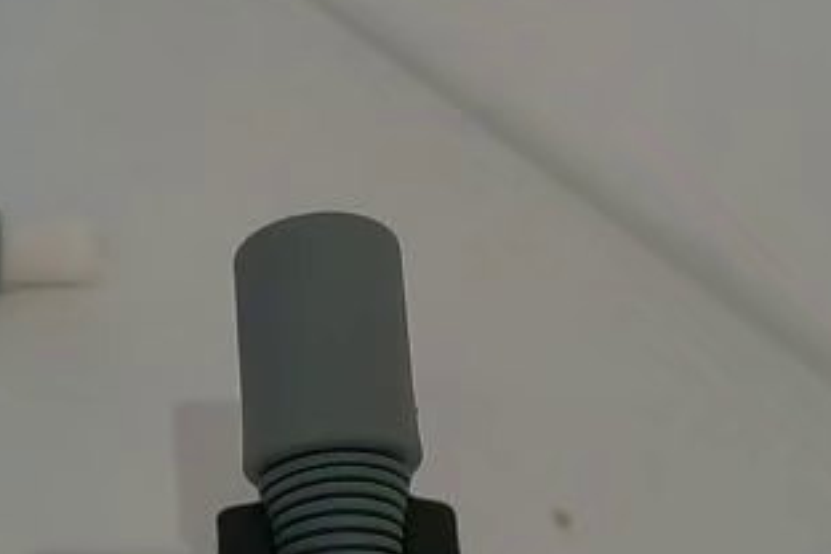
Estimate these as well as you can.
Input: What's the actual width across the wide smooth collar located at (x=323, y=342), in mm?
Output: Maybe 28 millimetres.
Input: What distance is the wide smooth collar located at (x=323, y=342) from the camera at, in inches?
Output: 6.6 inches or so.
